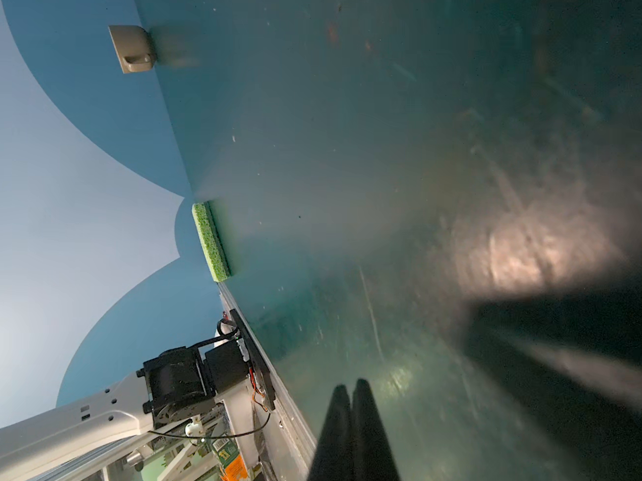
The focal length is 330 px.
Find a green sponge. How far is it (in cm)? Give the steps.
Position in the image: (199, 211)
Edges: (198, 204), (222, 280)
Size in pixels = sqrt((222 - 198)**2 + (280 - 204)**2) = 80 px
Real size ~ 11.4 cm
Distance = focal length * real size / size in pixels = 330 * 11.4 / 80 = 47.0 cm
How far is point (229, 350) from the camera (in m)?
0.511
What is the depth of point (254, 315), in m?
0.422
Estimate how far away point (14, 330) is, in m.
0.629
